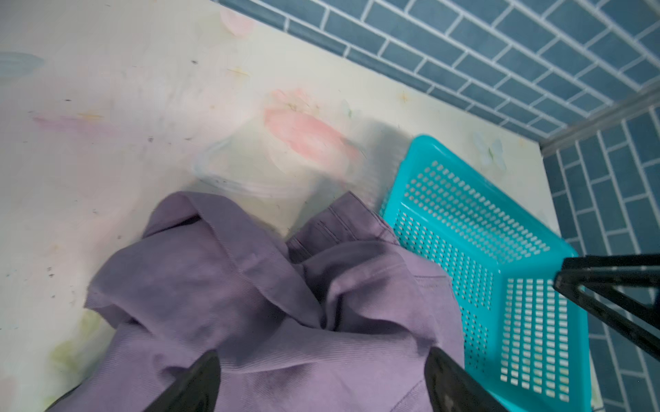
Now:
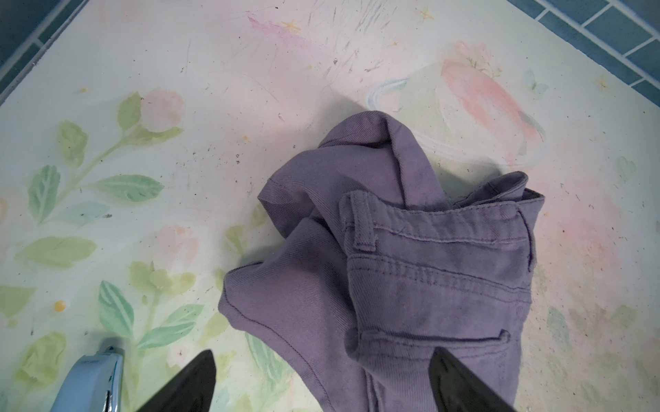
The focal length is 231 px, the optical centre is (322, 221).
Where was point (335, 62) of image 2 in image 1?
[151, 140]
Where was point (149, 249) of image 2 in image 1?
out of view
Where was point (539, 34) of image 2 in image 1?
[347, 68]
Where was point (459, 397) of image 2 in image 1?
on the gripper
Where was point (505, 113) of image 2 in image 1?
[329, 143]
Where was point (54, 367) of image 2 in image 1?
out of view
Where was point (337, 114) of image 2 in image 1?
[163, 191]
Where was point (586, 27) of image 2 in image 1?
[381, 55]
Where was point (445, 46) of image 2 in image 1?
[264, 98]
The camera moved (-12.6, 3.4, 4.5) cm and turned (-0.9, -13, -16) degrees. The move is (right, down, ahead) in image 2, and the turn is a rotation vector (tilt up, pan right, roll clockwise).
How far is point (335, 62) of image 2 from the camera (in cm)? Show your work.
In image 1: (151, 140)
Lens distortion: small, but non-square pixels can throw off triangulation
Depth ≈ 28.1 cm
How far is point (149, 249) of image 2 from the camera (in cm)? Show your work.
In image 1: out of view, so can't triangulate
Depth ≈ 20.9 cm
